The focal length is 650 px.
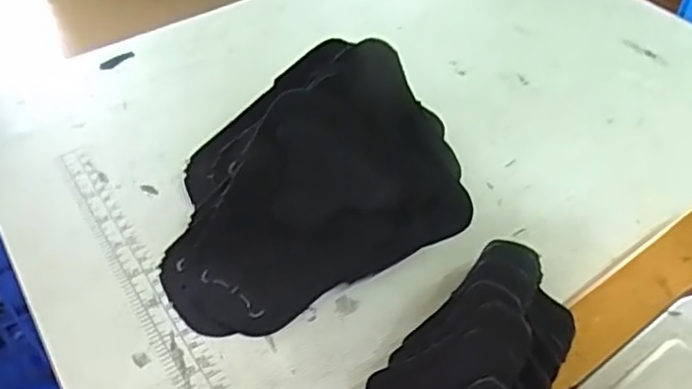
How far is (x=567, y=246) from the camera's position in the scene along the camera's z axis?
387 millimetres

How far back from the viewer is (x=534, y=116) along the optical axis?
18.39 inches

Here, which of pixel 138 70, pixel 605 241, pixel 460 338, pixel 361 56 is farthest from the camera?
pixel 138 70

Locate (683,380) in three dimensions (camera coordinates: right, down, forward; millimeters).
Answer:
(154, 85, 294)

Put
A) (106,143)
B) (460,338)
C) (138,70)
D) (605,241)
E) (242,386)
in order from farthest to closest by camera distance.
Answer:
(138,70) > (106,143) > (605,241) > (242,386) > (460,338)

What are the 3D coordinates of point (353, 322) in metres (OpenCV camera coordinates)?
(0.004, 0.071, 0.360)

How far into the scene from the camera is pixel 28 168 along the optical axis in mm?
462

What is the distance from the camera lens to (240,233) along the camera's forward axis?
0.395 metres

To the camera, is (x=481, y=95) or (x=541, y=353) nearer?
(x=541, y=353)

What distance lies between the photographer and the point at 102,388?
1.123 feet

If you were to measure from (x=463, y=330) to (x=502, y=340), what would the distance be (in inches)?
0.73

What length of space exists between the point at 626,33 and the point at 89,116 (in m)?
0.435

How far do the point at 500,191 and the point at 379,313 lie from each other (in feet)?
0.394

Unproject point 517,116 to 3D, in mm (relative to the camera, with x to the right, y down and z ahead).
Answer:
(125, -57, 468)

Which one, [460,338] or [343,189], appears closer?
[460,338]

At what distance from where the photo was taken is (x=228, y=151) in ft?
1.408

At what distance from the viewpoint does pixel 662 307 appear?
32.7cm

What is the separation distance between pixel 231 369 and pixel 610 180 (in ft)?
0.862

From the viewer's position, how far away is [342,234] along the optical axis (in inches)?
15.02

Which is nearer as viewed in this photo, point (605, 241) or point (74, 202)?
point (605, 241)

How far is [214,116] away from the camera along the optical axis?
1.563 ft

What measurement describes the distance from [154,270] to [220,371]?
0.083 metres

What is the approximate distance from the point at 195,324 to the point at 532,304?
18.2 centimetres
